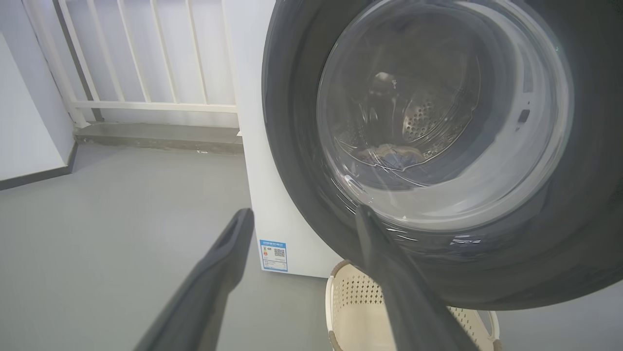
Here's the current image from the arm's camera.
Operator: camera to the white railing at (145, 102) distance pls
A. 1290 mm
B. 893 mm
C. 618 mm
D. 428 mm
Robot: A.
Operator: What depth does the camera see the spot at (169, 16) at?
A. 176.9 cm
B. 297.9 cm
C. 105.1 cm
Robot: C.
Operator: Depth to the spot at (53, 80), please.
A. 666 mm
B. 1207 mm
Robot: B.
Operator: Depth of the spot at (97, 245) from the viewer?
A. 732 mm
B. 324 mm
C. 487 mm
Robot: A.
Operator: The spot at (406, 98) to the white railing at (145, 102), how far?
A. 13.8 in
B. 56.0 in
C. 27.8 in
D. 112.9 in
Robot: B.
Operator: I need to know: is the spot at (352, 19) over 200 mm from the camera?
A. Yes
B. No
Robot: A.
